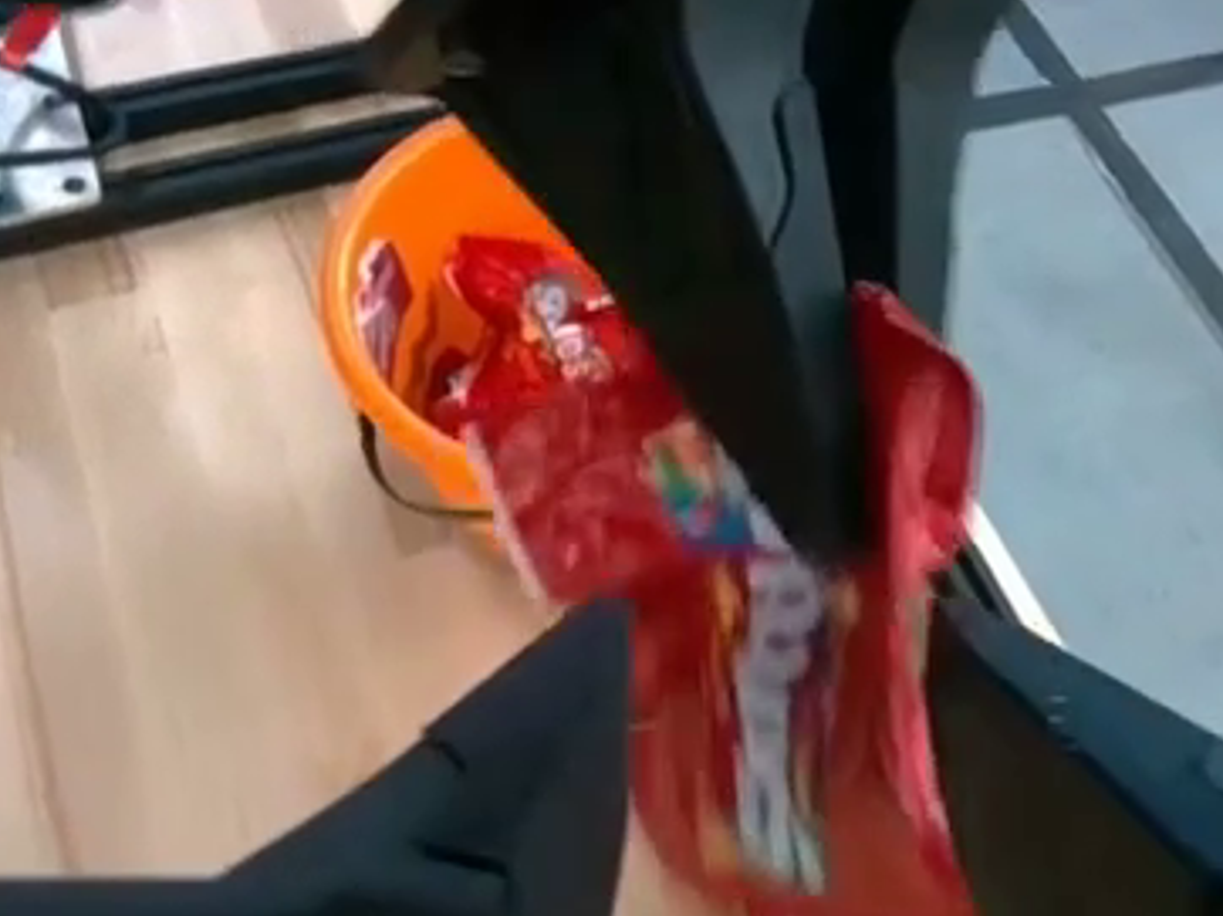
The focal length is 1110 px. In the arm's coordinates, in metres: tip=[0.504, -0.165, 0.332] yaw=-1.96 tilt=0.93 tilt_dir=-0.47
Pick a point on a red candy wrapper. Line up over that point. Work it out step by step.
Red candy wrapper: pixel (788, 799)
Where the gripper would land: (752, 779)
Error right in the image: about 0.004 m
Error up in the image: about -0.003 m
Image right, in the arm's axes = (cos(yaw), sin(yaw)) = (cos(-1.96), sin(-1.96)) = (-0.379, -0.925)
Image up, in the arm's axes = (-sin(yaw), cos(yaw)) = (0.925, -0.379)
Move = error right * image right + error up * image up = 0.004 * (-0.379, -0.925) + (-0.003) * (0.925, -0.379) = (-0.004, -0.003) m
New position = tip + move = (0.504, -0.165) + (-0.004, -0.003) = (0.500, -0.168) m
Distance to move = sqrt((-0.004)^2 + (-0.003)^2) = 0.005 m
Lined up before the move (within 0.02 m)? 0.005 < 0.02, so yes
